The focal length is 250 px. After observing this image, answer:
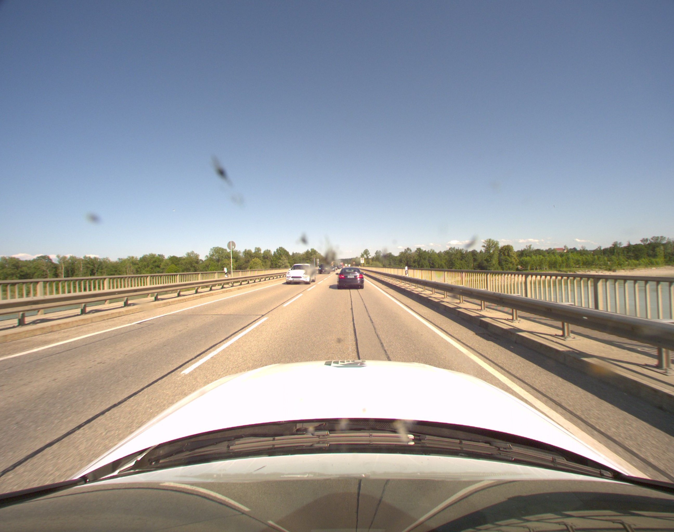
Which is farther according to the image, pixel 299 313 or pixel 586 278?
pixel 299 313

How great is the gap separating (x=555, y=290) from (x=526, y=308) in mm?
1754

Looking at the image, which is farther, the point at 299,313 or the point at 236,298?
the point at 236,298

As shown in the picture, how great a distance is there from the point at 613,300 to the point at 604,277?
1.41ft

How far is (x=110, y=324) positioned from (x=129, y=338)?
2.09 meters

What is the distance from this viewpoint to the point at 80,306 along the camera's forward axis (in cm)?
701

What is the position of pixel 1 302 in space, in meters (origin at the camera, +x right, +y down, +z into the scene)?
(-6.91, 0.77, 5.12)

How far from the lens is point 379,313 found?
24.9 ft

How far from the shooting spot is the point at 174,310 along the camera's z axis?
854 cm

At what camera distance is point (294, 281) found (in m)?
20.3

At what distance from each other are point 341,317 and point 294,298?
15.0 ft

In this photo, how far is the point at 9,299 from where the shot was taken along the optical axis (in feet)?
20.8

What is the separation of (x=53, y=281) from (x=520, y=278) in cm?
1341

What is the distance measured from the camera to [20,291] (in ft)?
21.7

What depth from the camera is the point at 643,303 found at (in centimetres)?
407

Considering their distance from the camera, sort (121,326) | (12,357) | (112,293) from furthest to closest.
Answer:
(112,293)
(121,326)
(12,357)

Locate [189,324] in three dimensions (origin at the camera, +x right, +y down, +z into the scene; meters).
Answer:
(-3.95, 1.53, 6.55)

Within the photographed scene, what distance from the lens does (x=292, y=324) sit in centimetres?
643

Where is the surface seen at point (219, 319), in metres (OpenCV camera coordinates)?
(-3.40, 1.51, 6.98)

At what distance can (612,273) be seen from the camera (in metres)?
4.60

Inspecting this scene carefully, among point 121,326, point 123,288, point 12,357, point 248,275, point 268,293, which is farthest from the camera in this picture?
point 248,275

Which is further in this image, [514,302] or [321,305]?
[321,305]

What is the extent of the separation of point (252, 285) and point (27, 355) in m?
13.8
